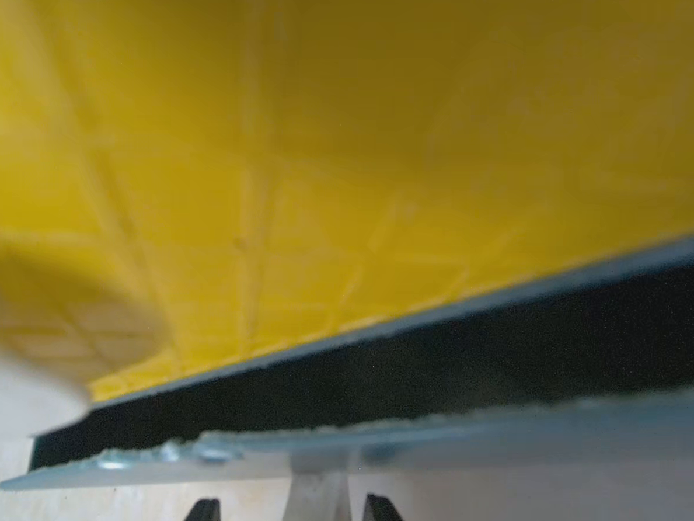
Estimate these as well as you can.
Q: How much distance separates the camera from the spot at column 655, row 475?
A: 151 mm B: 248 mm C: 92 mm D: 407 mm
A: C
Q: What is the distance between the camera and the spot at column 289, row 504?
A: 1136 mm B: 522 mm C: 240 mm D: 110 mm
A: D
Q: Need depth of the spot at column 286, row 520 from the camera.
A: 33 mm B: 60 mm C: 108 mm
A: C
Q: Between the spot at column 232, row 493 and the spot at column 337, row 518, which is nearer the lens?
A: the spot at column 232, row 493 B: the spot at column 337, row 518
A: B
Q: Based on this photo, what's the distance between the spot at column 514, row 519 and the spot at column 297, row 503?
A: 13 mm B: 56 mm C: 116 mm D: 27 mm
A: B
Q: How far do you reckon the spot at column 289, row 504 is from the spot at column 655, row 475?
A: 142 mm B: 87 mm
A: B
